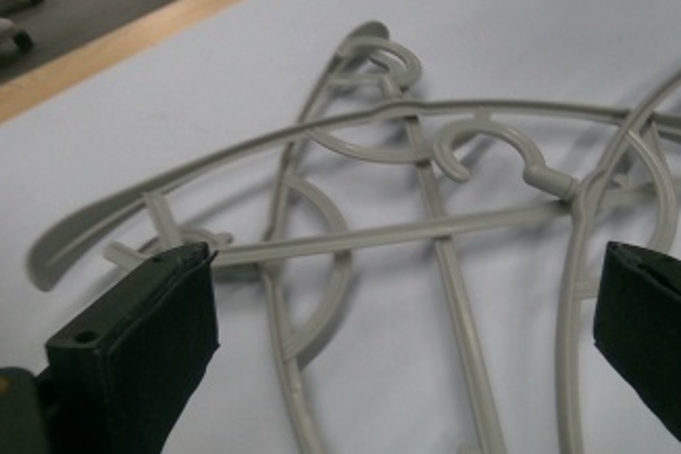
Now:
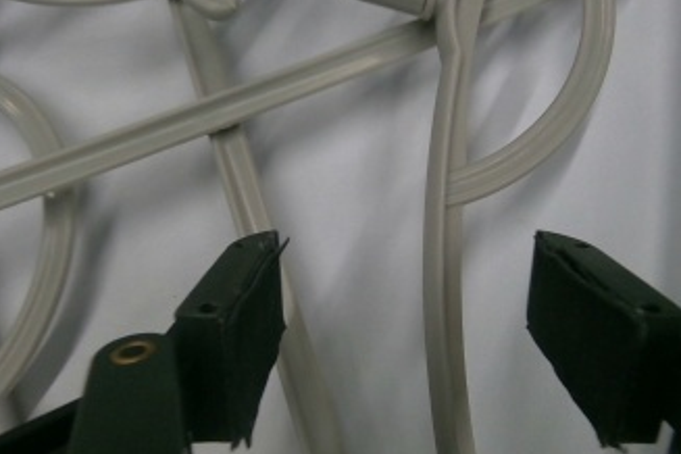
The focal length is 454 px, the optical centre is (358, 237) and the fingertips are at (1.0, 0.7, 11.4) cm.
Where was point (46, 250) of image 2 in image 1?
[333, 283]
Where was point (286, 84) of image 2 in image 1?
[478, 221]
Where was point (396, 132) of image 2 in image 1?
[536, 259]
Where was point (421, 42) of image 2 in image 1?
[559, 212]
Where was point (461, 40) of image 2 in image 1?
[586, 213]
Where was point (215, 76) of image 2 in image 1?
[437, 210]
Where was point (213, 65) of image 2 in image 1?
[436, 204]
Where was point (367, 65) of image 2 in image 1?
[523, 219]
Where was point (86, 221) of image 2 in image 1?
[346, 273]
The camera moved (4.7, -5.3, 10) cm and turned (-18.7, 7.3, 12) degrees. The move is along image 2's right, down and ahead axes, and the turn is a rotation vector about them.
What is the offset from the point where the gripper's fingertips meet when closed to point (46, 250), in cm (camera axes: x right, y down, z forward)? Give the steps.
Match in image 1: (333, 283)
Lens distortion: small
Without the rotation = (333, 283) rotated by (18.7, -7.3, -12) degrees = (268, 144)
Shift in x = 268 - 46 = 222 px
Pixels from centre = 268 - 358 = -90 px
Depth = (focal length * move right - pixels from centre * move ahead) / shift = (454 * 4.7 - (-90) * 10) / 222 = (2133.8 - (-900)) / 222 = 3033.8 / 222 = 13.7 cm
Right of the camera ≈ -9.6 cm
Down from the camera ≈ 0.4 cm
Offset = (right, down, depth) - fingertips = (-9.6, 0.4, 13.7) - (1.0, 0.7, 11.4) = (-10.6, -0.3, 2.3) cm
If I closed now, would that point be between the fingertips? no
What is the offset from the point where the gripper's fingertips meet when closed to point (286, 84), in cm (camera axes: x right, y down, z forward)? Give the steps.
Match in image 1: (478, 221)
Lens distortion: small
Without the rotation = (478, 221) rotated by (18.7, -7.3, -12) degrees = (402, 48)
Shift in x = 402 - 286 = 116 px
Pixels from centre = 402 - 358 = 44 px
Depth = (focal length * move right - pixels from centre * move ahead) / shift = (454 * 4.7 - 44 * 10) / 116 = (2133.8 - 440) / 116 = 1693.8 / 116 = 14.6 cm
Right of the camera = (x - centre x) * depth / focal length = (286 - 358) * 14.6 / 454 = -2.3 cm
Down from the camera = (y - centre y) * depth / focal length = (84 - 237) * 14.6 / 454 = -4.9 cm
Offset = (right, down, depth) - fingertips = (-2.3, -4.9, 14.6) - (1.0, 0.7, 11.4) = (-3.3, -5.6, 3.2) cm
If I closed now, would that point be between the fingertips? no
